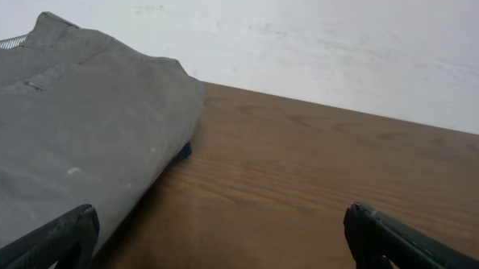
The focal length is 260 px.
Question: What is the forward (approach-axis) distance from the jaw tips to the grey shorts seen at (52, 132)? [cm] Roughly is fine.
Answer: About 12 centimetres.

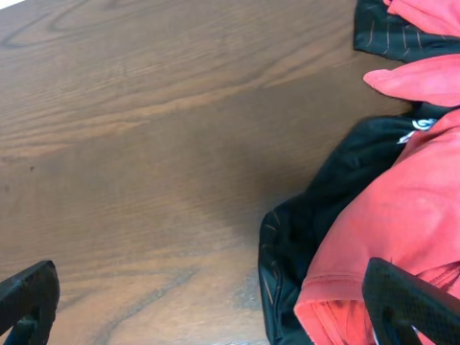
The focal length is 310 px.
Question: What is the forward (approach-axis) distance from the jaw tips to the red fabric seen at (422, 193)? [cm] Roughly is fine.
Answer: About 14 centimetres.

